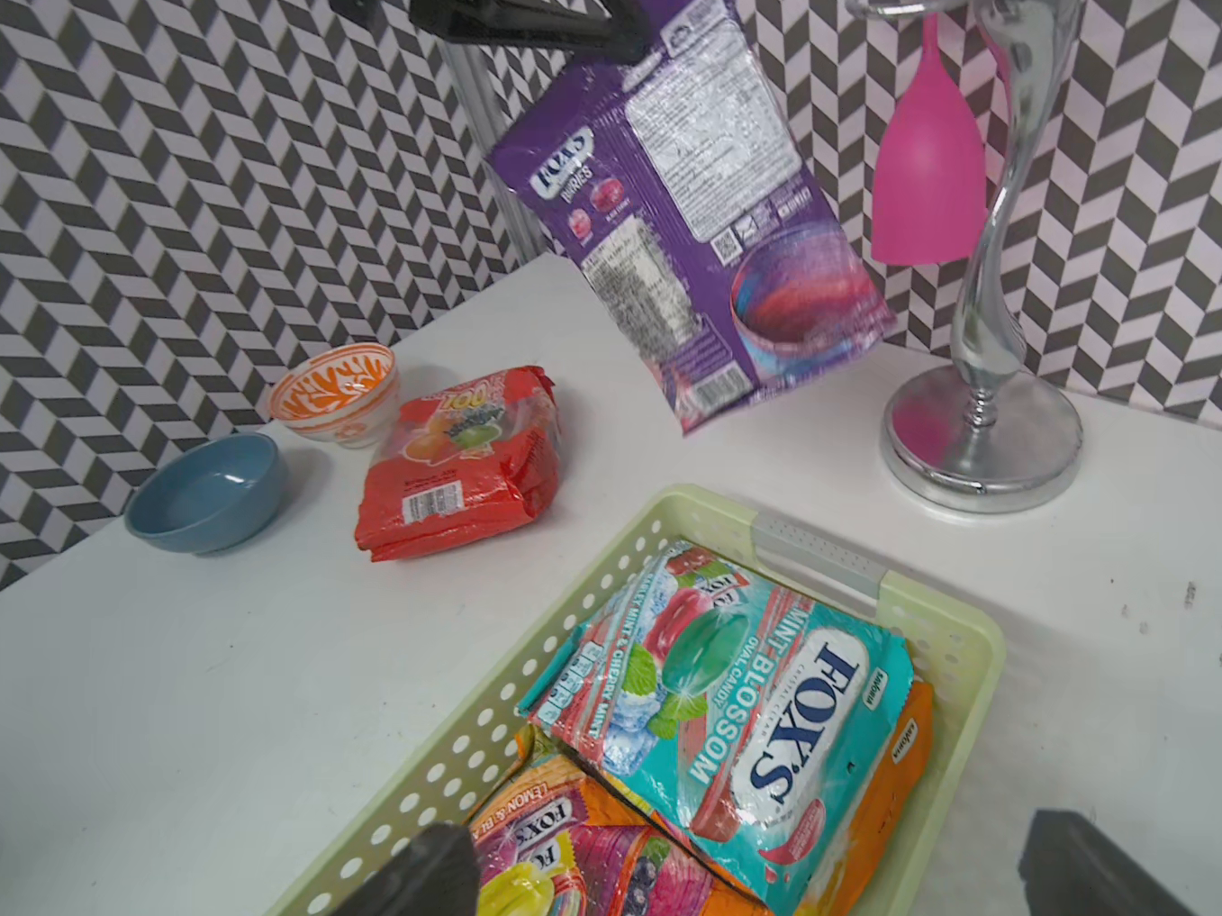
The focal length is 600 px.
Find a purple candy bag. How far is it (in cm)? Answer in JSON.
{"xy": [652, 158], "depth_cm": 30.6}
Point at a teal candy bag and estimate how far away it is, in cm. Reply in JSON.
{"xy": [724, 694], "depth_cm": 29.2}
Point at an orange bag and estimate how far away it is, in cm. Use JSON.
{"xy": [466, 469], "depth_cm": 45.7}
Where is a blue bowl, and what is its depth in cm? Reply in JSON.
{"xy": [220, 473], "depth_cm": 56.6}
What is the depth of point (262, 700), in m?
0.396
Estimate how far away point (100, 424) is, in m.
0.556
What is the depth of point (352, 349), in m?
0.617
